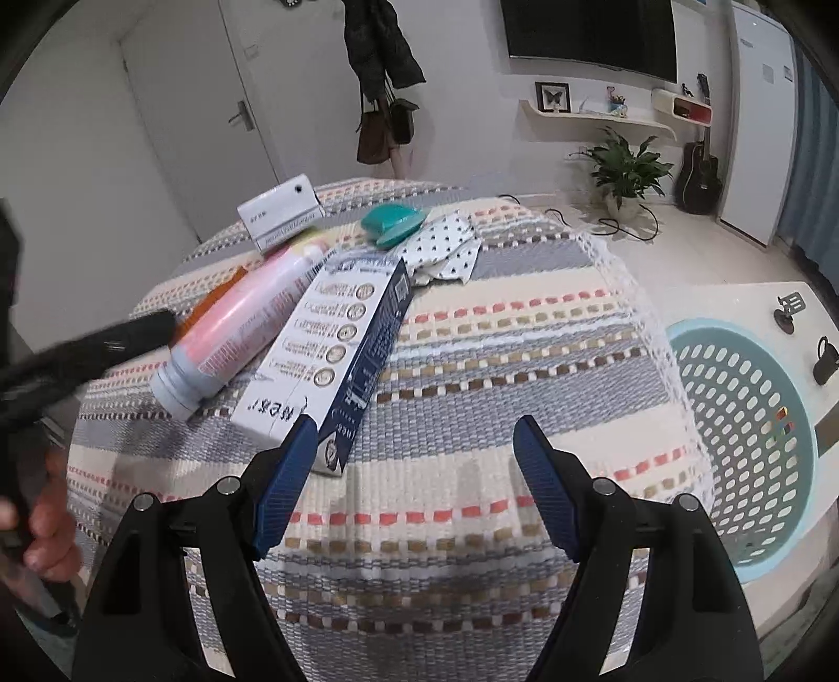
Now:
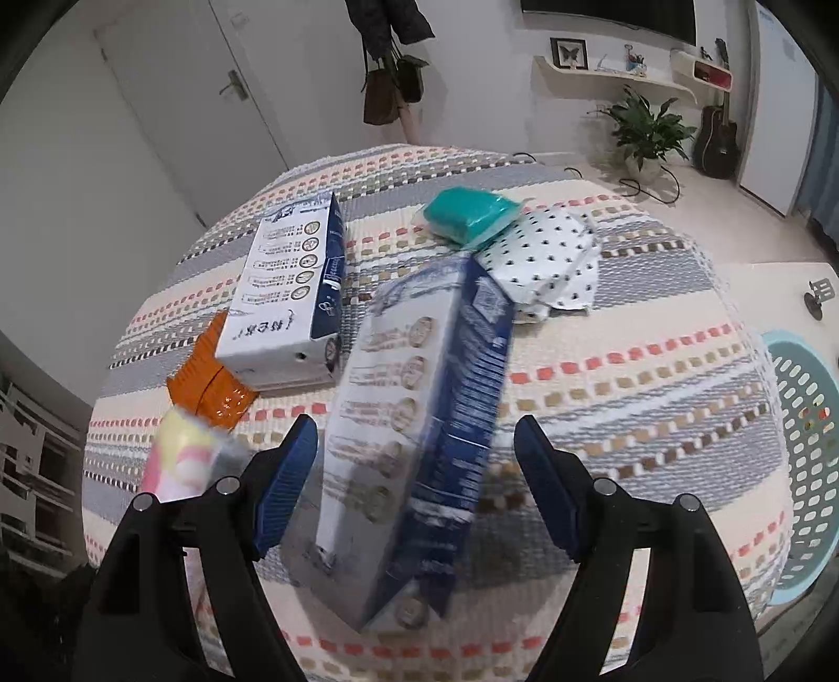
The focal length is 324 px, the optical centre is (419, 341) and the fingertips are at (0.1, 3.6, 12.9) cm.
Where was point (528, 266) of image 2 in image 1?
[417, 253]
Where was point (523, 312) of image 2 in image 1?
[411, 281]
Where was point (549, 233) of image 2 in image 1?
[438, 231]
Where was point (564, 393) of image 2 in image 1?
[433, 330]
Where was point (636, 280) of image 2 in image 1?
[516, 261]
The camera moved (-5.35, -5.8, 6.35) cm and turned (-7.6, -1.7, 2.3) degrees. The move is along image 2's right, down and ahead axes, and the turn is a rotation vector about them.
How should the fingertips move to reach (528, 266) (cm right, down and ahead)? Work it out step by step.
Same point in image 1: (417, 253)
Lens distortion: small
Without the rotation = (417, 253) rotated by (7.6, 1.7, -2.3) degrees = (422, 205)
Shift in x = 422 − 528 = -106 px
Pixels from centre = 422 − 419 = 3 px
Depth = (focal length × move right − pixels from centre × move ahead) / shift = (324 × (-5.35) − 3 × 6.35) / (-106) = (-1733.4 − 19.05) / (-106) = -1752.45 / (-106) = 16.5 cm
Right of the camera ≈ 5.9 cm
Down from the camera ≈ -4.0 cm
Offset = (right, down, depth) − fingertips = (5.9, -4.0, 16.5) − (0.1, 3.6, 12.9) = (5.8, -7.6, 3.6) cm
Would the fingertips close on that exact spot? no
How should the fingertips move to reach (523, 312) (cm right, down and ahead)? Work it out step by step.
Same point in image 1: (411, 281)
Lens distortion: small
Without the rotation = (411, 281) rotated by (7.6, 1.7, -2.3) degrees = (417, 235)
Shift in x = 417 − 523 = -106 px
Pixels from centre = 417 − 419 = -2 px
Depth = (focal length × move right − pixels from centre × move ahead) / shift = (324 × (-5.35) − (-2) × 6.35) / (-106) = (-1733.4 − (-12.7)) / (-106) = -1720.7 / (-106) = 16.2 cm
Right of the camera ≈ 5.4 cm
Down from the camera ≈ -1.5 cm
Offset = (right, down, depth) − fingertips = (5.4, -1.5, 16.2) − (0.1, 3.6, 12.9) = (5.3, -5.1, 3.3) cm
Would the fingertips close on that exact spot? no
